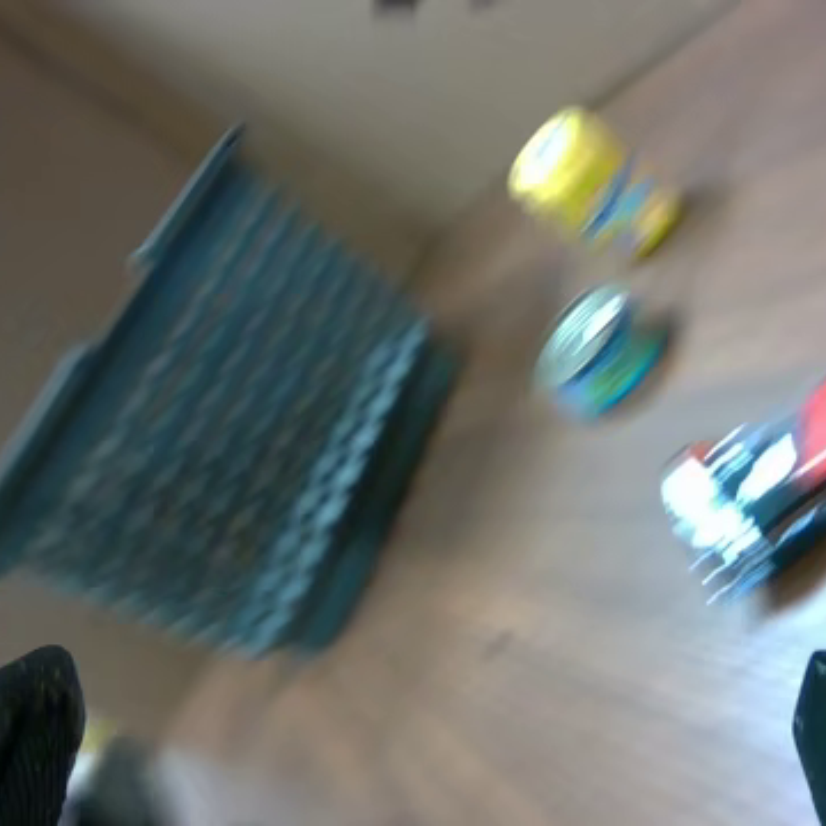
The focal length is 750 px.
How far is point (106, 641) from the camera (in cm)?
91.0
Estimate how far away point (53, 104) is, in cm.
94.2
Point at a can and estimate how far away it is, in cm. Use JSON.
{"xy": [581, 184], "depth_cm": 47.3}
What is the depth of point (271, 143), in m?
1.037
